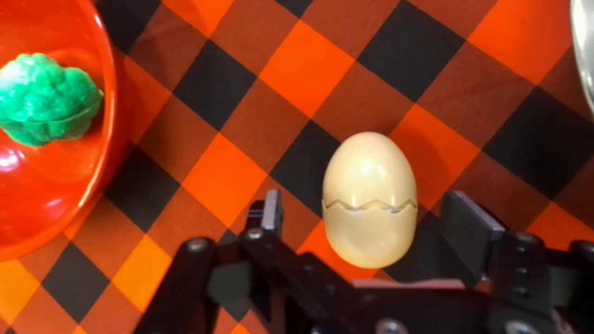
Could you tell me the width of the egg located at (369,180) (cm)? 4 centimetres
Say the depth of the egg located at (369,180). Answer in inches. 6 inches
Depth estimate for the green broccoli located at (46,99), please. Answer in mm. 184 millimetres
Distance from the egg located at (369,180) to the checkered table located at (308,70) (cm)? 8 centimetres
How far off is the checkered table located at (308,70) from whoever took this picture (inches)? 8 inches
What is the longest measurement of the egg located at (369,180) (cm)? 6 centimetres
